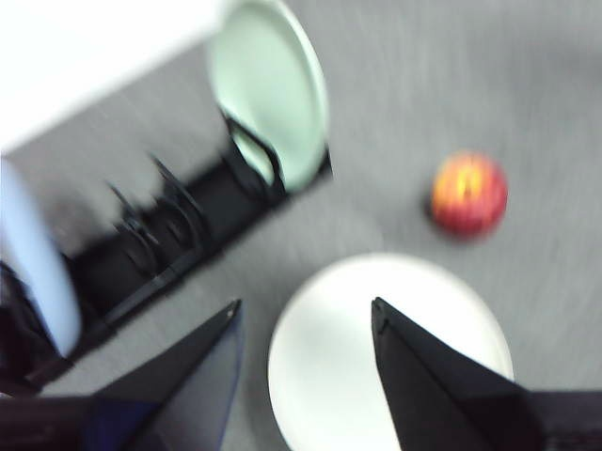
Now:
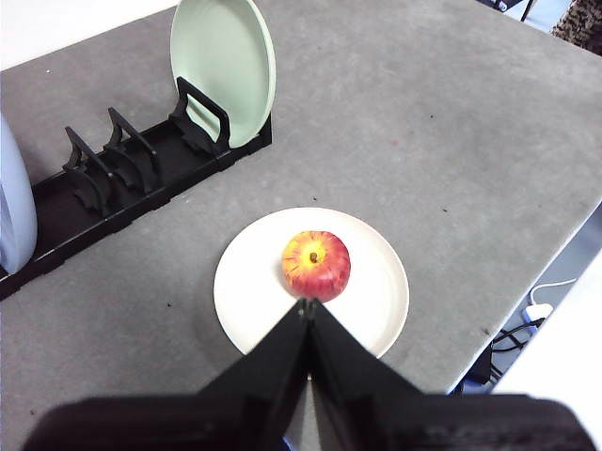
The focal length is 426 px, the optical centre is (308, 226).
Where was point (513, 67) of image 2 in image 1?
out of view
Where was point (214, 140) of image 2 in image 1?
[269, 183]
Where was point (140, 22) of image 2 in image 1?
[192, 49]
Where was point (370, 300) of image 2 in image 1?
hidden
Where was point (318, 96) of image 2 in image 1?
[385, 109]
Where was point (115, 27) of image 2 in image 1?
[168, 59]
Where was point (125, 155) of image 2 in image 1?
[176, 206]
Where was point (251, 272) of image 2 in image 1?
[313, 345]
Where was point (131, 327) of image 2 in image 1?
hidden
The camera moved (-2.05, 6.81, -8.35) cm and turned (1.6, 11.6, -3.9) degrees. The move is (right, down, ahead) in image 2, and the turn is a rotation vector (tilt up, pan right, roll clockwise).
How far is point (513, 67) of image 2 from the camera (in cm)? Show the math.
In image 1: out of view, so can't triangulate
Estimated depth ≈ 74.1 cm
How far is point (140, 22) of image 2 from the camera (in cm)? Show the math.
In image 1: (192, 49)
Lens distortion: small
Corrected for the turn = (192, 49) rotated by (-1.6, -11.6, 3.9) degrees = (108, 39)
Parallax in x = 108 − 140 = -32 px
Pixels from centre = 108 − 308 = -200 px
Depth = (focal length × move right − pixels from centre × move ahead) ÷ parallax = (426 × (-2.05) − (-200) × (-8.35)) ÷ (-32) = (-873.3 − 1670) ÷ (-32) = -2543.3 ÷ (-32) = 79.5 cm
